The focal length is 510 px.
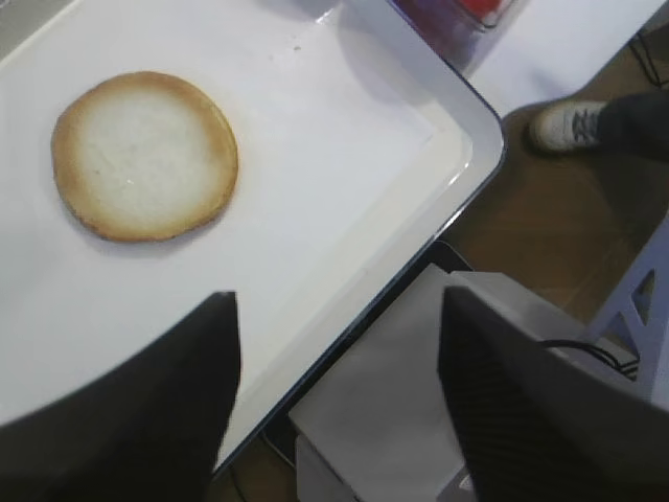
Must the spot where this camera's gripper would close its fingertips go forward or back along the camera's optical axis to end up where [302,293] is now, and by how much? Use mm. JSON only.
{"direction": "forward", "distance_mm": 189}

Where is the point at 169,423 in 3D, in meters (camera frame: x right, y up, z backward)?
(-0.025, -0.029, -0.076)

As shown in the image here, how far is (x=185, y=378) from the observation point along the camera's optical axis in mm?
84

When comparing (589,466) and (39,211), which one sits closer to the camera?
(589,466)

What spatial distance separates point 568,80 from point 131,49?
0.282 metres

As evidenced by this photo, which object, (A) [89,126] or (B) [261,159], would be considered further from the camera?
(B) [261,159]

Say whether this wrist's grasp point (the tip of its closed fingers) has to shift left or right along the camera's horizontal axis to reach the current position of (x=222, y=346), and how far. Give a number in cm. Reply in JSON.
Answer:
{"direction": "left", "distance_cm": 2.4}

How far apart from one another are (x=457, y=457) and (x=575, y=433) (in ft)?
2.077

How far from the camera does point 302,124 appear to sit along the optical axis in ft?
1.034

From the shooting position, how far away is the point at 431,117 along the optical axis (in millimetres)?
330

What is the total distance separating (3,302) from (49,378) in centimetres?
4.8

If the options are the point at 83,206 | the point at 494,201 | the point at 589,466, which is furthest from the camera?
the point at 494,201

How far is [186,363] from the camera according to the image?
3.37 inches

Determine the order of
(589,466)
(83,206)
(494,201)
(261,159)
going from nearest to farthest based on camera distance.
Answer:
1. (589,466)
2. (83,206)
3. (261,159)
4. (494,201)

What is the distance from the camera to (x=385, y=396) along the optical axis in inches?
31.79

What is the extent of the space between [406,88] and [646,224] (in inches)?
47.55

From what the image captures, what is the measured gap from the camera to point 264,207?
30.9 cm

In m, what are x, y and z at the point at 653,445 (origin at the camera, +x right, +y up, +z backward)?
(0.035, -0.024, -0.057)

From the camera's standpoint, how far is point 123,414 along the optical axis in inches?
2.68

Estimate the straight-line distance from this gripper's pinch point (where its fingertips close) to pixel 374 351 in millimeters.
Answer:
822

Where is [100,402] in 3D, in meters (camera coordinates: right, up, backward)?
(-0.033, -0.025, -0.072)

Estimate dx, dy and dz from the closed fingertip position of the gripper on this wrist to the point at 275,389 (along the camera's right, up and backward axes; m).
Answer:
(-0.035, -0.063, -0.167)

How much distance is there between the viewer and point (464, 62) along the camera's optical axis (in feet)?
1.111

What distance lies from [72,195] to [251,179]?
9.6 centimetres

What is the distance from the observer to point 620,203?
1277 mm

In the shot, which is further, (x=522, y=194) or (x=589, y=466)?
(x=522, y=194)

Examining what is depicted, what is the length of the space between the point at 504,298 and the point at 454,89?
601 mm
